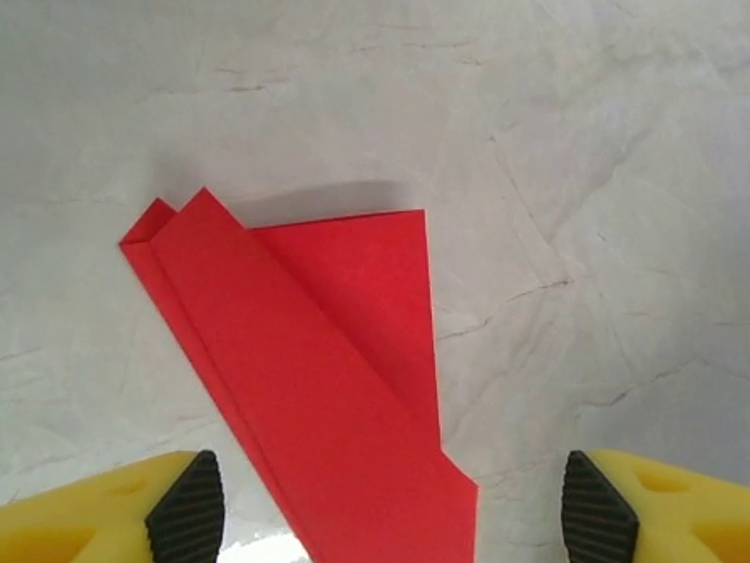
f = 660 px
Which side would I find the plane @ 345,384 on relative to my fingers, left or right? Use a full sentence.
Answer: Relative to the end effector, the plane @ 345,384 falls on the left.
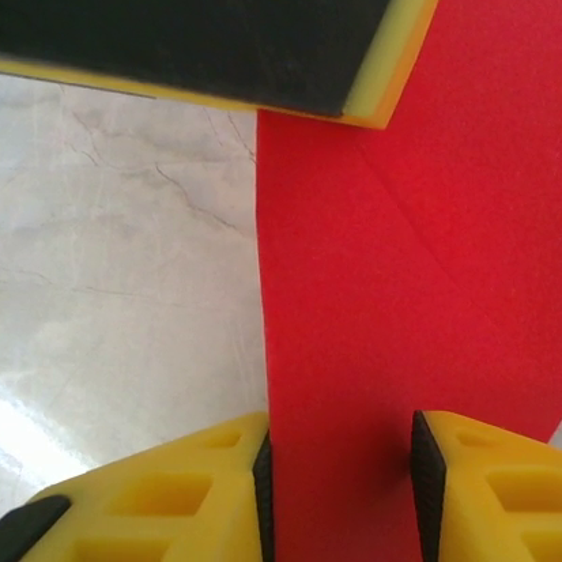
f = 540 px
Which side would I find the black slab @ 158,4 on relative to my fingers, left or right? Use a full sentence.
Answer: Relative to the end effector, the black slab @ 158,4 falls on the left.
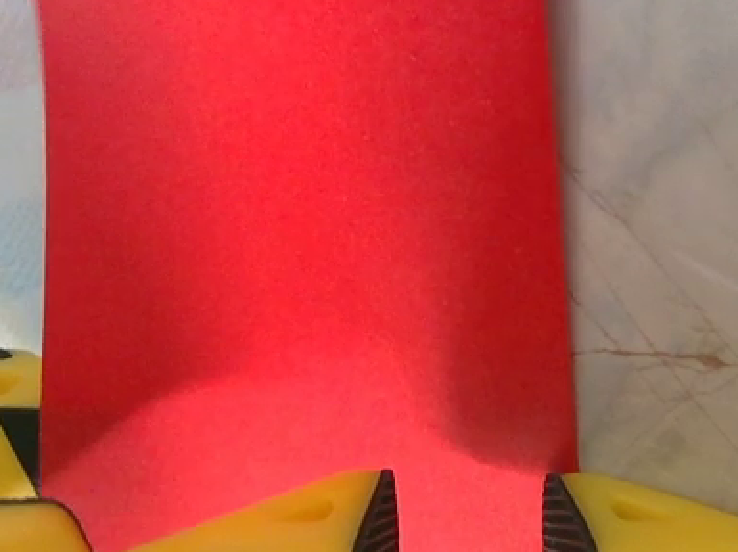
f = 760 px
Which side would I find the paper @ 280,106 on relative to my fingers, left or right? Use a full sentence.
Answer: Relative to the end effector, the paper @ 280,106 falls on the left.
